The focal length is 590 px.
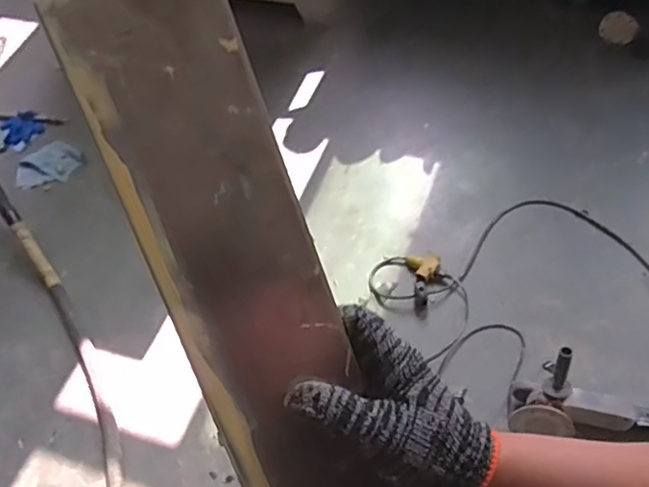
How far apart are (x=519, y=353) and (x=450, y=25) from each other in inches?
50.16

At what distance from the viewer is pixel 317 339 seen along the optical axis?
0.336 m

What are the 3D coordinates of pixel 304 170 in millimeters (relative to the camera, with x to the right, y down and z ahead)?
(-49, -208, 1863)

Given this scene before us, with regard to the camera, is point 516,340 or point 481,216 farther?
point 481,216

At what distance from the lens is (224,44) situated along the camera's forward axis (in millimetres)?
333

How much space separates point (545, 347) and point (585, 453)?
1.203 m

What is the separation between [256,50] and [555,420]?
5.672ft

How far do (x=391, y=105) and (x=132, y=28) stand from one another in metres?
2.013

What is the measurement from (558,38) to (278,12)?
3.276ft

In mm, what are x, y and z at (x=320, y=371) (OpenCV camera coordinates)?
(-1, 74, 336)

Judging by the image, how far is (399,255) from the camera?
1710 millimetres

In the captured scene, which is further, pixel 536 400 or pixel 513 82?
pixel 513 82

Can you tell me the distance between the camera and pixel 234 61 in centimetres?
33.4

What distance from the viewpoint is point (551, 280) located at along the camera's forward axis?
5.076 ft

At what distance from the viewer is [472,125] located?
7.063 feet

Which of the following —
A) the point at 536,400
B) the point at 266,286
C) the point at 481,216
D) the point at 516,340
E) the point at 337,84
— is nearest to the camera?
the point at 266,286

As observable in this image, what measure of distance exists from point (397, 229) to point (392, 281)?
0.195m

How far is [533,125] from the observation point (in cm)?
205.8

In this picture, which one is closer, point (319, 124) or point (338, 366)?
point (338, 366)

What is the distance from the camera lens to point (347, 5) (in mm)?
2276

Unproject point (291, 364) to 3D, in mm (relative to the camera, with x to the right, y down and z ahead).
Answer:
(-18, 70, 333)

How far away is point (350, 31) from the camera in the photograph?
7.517ft

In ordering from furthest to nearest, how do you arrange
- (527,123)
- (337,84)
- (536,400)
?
1. (337,84)
2. (527,123)
3. (536,400)
